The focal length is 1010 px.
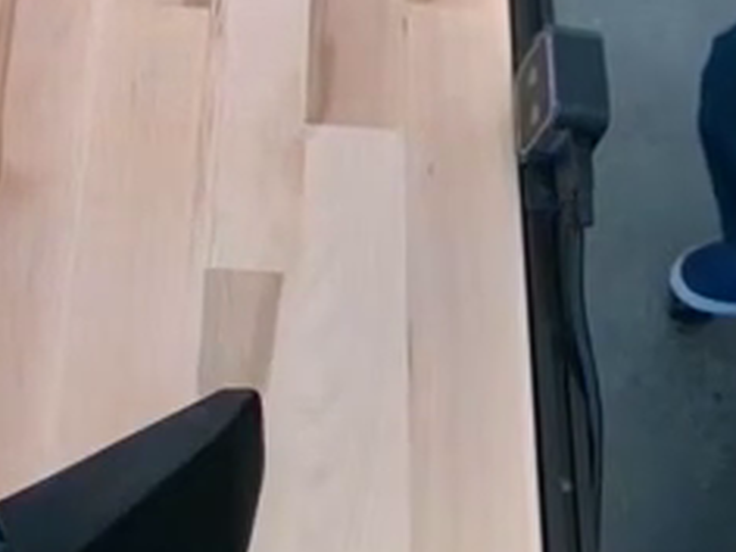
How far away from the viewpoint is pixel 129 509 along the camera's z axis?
3.13 inches

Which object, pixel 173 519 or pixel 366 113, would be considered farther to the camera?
pixel 366 113

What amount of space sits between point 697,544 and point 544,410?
3.003 feet

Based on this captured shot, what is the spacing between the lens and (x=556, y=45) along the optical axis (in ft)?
1.36

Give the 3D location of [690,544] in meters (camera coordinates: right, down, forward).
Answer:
(0.402, 0.334, 1.215)

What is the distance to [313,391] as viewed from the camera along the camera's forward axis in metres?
0.41

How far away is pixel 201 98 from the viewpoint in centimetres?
44.9

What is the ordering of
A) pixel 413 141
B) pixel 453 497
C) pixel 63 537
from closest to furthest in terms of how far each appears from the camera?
pixel 63 537 → pixel 453 497 → pixel 413 141

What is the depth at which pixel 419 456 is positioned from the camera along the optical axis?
0.40m

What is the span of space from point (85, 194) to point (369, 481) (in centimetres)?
16.4

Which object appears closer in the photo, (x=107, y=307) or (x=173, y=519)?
(x=173, y=519)

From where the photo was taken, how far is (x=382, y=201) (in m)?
0.44

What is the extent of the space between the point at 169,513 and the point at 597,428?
348mm

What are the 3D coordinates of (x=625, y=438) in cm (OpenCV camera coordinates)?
(33.0, 20.7, 126.0)

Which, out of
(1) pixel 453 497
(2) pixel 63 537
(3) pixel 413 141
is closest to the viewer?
(2) pixel 63 537

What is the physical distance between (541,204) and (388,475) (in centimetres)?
13.7

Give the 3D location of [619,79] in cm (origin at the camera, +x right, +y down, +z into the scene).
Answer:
(37.4, -29.1, 145.8)

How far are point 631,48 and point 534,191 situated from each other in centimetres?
113.0

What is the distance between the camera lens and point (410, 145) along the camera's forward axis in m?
0.45

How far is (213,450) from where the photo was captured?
94mm

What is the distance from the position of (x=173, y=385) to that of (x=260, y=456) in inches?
11.69

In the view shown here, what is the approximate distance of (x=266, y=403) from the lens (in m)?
0.40

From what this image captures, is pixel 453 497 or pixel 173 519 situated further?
pixel 453 497
